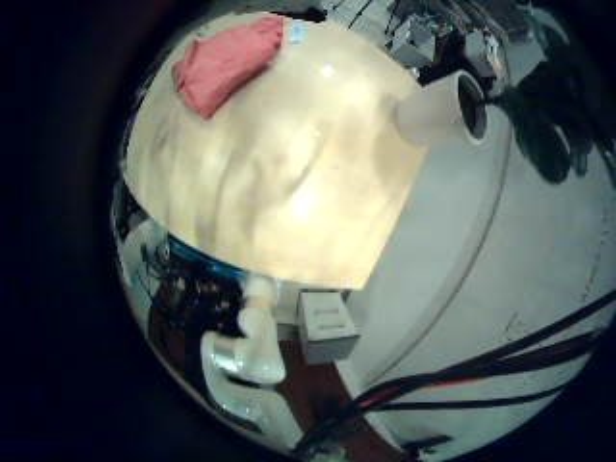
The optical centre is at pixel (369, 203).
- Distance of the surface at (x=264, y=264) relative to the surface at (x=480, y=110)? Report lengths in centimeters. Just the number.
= 73.2
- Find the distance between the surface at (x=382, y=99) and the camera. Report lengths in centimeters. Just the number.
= 36.5
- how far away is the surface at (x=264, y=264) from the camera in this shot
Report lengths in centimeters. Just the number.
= 32.1
